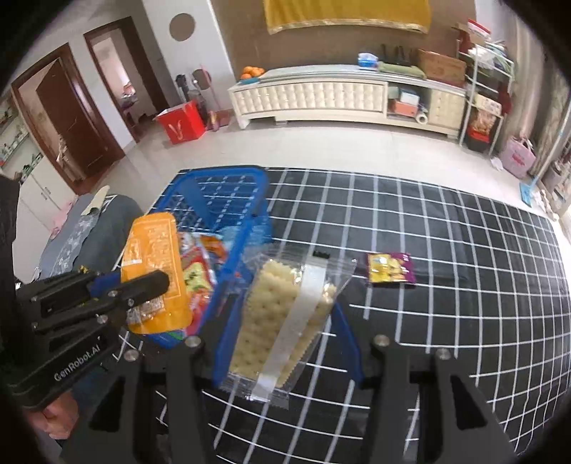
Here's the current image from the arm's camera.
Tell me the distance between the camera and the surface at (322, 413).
0.20 m.

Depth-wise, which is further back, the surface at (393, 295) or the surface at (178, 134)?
The surface at (178, 134).

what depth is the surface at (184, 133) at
1.61 m.

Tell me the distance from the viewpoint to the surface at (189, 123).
1.52 m.

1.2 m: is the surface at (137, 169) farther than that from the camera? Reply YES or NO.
YES.

